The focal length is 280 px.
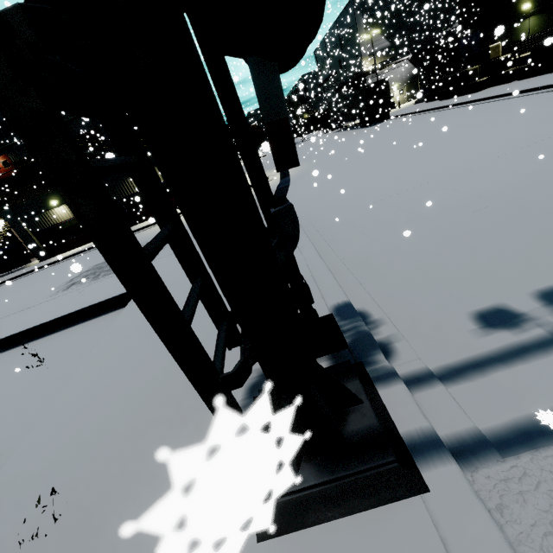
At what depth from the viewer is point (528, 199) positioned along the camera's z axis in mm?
5746

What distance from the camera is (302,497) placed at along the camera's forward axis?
6.99 ft

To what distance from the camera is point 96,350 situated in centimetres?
595

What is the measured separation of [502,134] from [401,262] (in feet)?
31.5

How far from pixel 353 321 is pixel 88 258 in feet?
67.0

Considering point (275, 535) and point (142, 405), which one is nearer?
point (275, 535)

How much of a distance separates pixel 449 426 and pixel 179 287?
6633 millimetres

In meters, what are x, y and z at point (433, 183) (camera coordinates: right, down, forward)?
(4.81, -2.85, 8.48)

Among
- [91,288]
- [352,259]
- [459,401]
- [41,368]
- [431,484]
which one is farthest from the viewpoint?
[91,288]

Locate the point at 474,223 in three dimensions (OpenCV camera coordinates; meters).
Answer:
(4.05, -1.08, 5.64)

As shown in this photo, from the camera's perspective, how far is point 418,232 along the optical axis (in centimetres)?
613

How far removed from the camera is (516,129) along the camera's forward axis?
34.4ft

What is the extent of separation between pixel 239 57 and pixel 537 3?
102ft

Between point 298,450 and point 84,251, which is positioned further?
point 84,251

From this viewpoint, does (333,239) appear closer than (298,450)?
No

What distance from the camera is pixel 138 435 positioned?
3.46 m

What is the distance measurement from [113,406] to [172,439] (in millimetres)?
1487

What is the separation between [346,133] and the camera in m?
35.0

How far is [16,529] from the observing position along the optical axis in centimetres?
293

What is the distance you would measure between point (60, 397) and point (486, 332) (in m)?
6.69

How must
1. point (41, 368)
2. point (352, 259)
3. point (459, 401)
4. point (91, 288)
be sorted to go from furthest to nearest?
point (91, 288) → point (41, 368) → point (352, 259) → point (459, 401)

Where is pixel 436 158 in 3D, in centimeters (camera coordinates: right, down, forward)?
(625, -460, 1077)

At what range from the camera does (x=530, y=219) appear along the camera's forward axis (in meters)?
5.07
